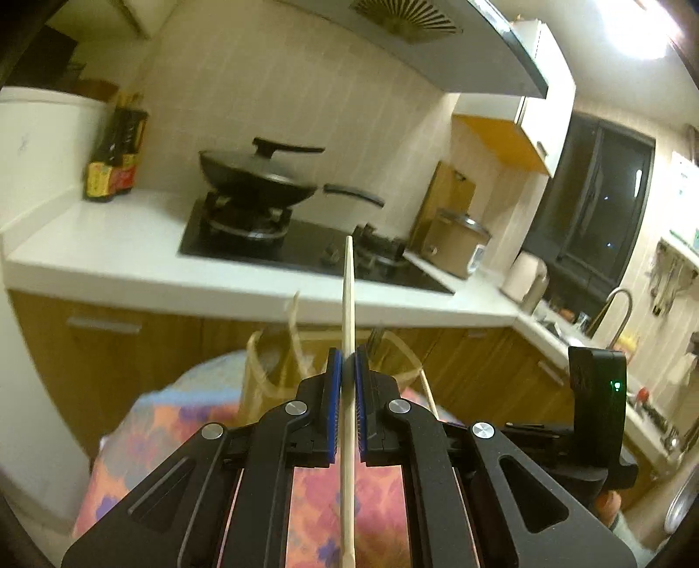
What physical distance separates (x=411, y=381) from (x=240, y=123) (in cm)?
86.6

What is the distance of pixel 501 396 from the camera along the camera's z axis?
0.944 meters

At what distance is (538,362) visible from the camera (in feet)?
2.718

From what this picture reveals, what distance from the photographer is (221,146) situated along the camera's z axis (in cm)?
70.7

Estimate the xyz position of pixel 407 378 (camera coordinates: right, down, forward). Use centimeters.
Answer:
(6.4, 9.7, 27.9)

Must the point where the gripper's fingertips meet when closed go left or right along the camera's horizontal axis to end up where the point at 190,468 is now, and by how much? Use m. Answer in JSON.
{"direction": "left", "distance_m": 0.040}

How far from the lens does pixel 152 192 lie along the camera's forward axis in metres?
0.624

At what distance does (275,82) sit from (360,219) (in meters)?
0.648

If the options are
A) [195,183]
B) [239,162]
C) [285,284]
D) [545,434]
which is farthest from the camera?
[195,183]

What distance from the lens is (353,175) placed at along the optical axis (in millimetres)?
973

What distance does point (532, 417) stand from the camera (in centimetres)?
80.6

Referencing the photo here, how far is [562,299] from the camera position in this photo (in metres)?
1.229

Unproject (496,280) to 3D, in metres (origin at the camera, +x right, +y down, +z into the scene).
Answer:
(0.868, -0.056, 1.418)

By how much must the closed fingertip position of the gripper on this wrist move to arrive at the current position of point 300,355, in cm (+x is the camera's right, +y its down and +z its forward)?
(-4.5, 2.7, 11.5)

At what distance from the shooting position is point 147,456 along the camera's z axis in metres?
0.184

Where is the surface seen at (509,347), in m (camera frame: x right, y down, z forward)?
(0.659, 0.238, 0.946)

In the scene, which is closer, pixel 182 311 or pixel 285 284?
pixel 182 311

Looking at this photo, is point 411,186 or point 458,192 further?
point 458,192

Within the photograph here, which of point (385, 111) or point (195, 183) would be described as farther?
point (385, 111)

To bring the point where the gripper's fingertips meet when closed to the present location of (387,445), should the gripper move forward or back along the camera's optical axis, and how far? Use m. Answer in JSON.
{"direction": "back", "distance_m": 0.066}

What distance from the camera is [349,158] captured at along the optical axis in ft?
3.053

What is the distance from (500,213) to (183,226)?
4.966 ft

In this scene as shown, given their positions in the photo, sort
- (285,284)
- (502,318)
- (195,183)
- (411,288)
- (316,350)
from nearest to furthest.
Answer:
(316,350), (285,284), (411,288), (195,183), (502,318)

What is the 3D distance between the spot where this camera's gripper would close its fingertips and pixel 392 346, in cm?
20.8

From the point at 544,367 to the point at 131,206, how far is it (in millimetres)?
1414

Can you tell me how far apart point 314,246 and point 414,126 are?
74.3 centimetres

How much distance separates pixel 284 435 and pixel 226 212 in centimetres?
63.2
